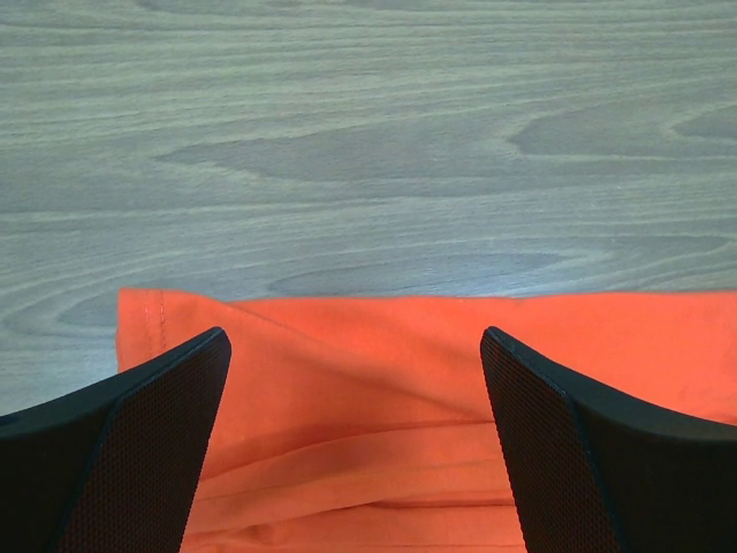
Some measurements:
Quick sanity check: is the orange cloth near (354, 442) closer than 10 cm to the end effector tips? (yes/no)
Answer:
Yes
